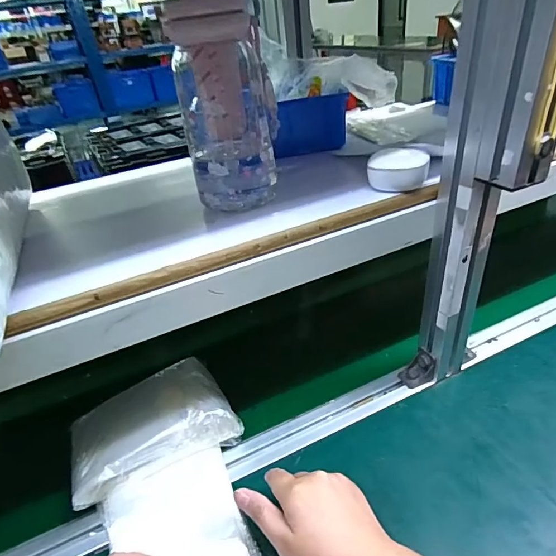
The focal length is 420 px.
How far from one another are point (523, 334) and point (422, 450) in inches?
10.49

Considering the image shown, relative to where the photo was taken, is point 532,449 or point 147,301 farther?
point 532,449

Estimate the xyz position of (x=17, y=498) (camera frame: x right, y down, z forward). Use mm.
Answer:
(-342, 292, 535)

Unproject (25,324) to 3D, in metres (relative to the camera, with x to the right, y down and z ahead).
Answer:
(-0.177, 0.034, 0.302)

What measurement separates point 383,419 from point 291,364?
421 millimetres

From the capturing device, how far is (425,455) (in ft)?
1.34

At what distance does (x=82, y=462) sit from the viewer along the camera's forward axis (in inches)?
16.21

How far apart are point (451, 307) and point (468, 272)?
0.140 feet

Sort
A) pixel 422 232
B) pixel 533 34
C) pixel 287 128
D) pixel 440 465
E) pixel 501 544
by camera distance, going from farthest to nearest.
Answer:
pixel 287 128
pixel 422 232
pixel 440 465
pixel 501 544
pixel 533 34

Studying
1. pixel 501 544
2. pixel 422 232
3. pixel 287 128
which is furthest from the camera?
pixel 287 128

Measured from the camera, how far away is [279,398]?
20.54 inches

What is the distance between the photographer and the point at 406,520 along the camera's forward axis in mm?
351

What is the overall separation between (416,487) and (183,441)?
0.23 metres

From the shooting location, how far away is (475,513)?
354 millimetres

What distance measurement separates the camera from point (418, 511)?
0.36m

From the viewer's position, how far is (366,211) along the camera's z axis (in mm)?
397

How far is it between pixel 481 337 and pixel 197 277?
0.42 meters

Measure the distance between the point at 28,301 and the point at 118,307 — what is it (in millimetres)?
61

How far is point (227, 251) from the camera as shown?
13.84 inches

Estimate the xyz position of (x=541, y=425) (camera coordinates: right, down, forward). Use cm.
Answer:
(29.1, 16.3, 43.8)

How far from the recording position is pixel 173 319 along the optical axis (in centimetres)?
35.1

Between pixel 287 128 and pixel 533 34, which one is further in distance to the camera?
pixel 287 128
